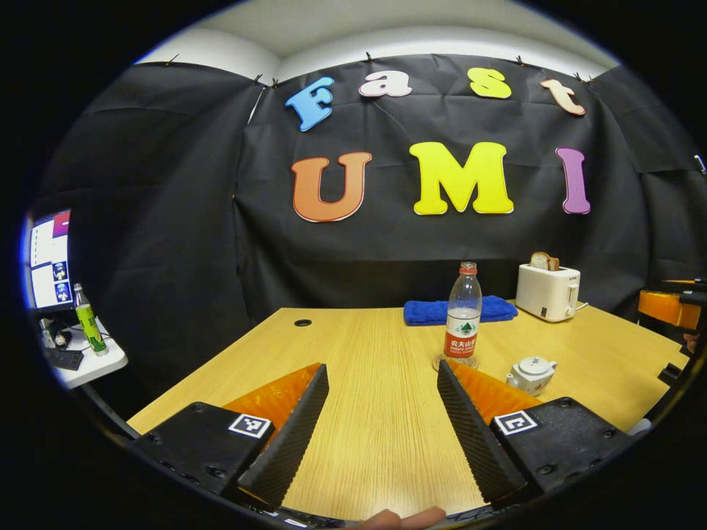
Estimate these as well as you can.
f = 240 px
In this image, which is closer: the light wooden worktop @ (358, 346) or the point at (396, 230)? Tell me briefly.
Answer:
Should be the light wooden worktop @ (358, 346).
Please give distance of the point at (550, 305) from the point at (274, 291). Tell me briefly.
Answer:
That's roughly 930 mm.
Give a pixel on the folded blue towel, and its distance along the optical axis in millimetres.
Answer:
(431, 312), 641 mm
